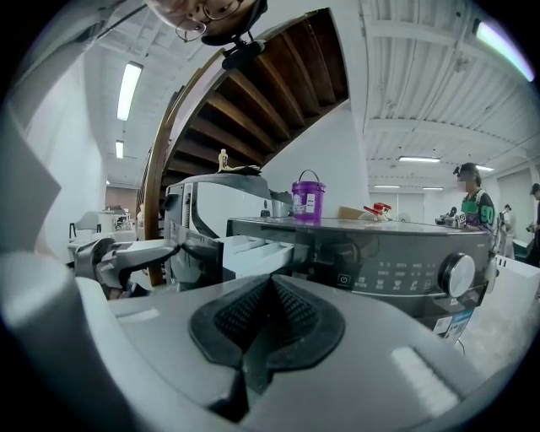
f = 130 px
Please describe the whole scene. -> A gripper is in the foreground of a bright white room, facing a dark appliance with a control panel and a purple bucket on top. A wooden staircase rises behind it. A few people are standing in the background on the right, and long lights hang from the ceiling.
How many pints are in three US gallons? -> There are 24 US pints in three US gallons.
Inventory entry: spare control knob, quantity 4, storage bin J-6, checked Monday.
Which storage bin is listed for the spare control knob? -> Bin J-6
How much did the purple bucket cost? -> The photo doesn't show what the bucket cost, so I can't tell.
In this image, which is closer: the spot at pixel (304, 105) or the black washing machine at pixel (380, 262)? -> black washing machine at pixel (380, 262)
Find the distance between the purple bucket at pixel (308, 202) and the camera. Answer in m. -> 0.558
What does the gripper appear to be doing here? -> It seems to be held near the front of a dark appliance, perhaps to work its controls, though the exact task isn't clear.
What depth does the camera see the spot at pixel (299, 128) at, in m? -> 1.608
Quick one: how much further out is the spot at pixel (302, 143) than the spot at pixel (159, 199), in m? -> 0.535
